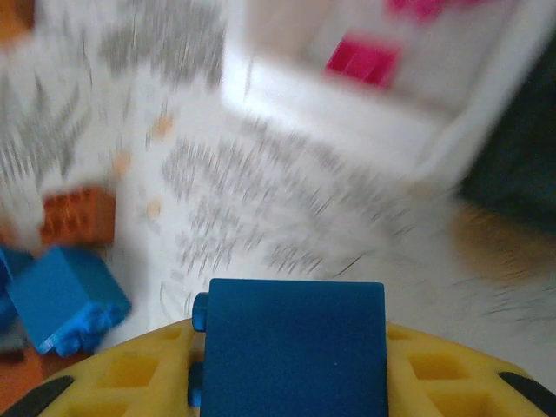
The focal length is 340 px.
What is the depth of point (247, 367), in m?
0.07
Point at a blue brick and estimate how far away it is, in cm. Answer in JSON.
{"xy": [296, 347], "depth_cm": 6.8}
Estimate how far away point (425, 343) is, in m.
0.07
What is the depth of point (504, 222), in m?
0.16
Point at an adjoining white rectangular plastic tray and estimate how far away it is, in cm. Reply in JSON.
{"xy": [420, 130], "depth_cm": 13.6}
